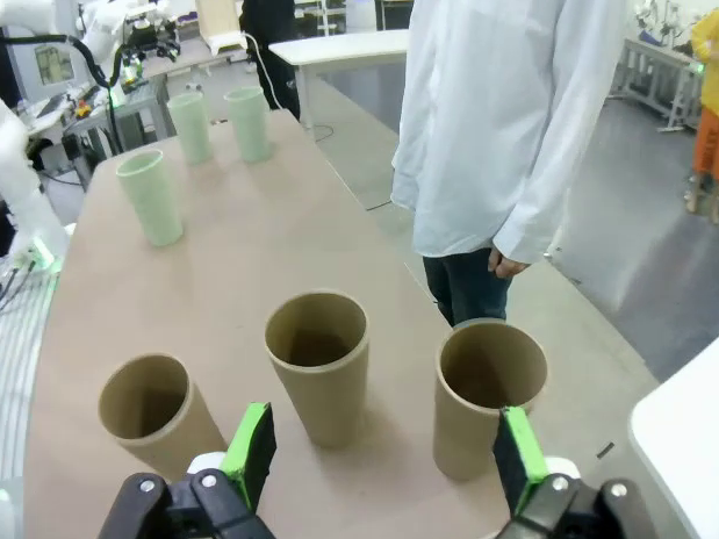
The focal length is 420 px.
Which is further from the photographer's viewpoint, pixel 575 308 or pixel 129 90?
pixel 129 90

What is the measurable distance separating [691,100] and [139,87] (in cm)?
527.8

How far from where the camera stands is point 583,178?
2.564m

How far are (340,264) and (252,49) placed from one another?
7.252 ft

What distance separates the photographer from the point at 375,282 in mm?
598

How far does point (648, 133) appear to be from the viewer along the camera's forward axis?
329.5 centimetres

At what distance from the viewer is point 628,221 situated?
2176 millimetres

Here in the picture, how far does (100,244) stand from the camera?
73.1 centimetres

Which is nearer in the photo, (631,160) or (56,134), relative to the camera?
(56,134)

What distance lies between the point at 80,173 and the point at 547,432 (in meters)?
2.880

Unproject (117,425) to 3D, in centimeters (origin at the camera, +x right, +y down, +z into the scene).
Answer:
(-20.3, 12.9, 28.9)

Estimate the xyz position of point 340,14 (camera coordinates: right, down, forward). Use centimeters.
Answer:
(-24.6, -345.7, 489.7)

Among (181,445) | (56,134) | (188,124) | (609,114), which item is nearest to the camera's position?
(181,445)

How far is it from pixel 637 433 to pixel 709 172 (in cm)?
283.4

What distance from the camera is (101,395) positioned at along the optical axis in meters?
0.281

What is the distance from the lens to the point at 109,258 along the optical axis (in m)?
0.689

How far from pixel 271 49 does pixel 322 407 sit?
2259 millimetres

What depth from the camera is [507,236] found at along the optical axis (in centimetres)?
74.3

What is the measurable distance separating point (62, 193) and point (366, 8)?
13.764 ft

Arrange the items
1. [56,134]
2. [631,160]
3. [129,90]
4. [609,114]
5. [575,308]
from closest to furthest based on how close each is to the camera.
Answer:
[575,308] < [56,134] < [129,90] < [631,160] < [609,114]

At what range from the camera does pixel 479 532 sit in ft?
1.075

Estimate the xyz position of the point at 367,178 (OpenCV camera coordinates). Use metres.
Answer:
(0.053, -0.599, 2.683)

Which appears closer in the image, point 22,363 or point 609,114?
point 22,363
